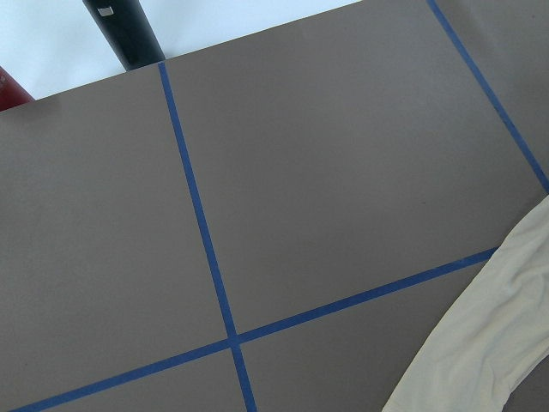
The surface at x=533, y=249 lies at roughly 0.438 m from the camera.
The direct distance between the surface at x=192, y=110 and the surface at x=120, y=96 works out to 0.108 m.
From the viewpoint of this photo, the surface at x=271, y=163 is 0.504 m away.
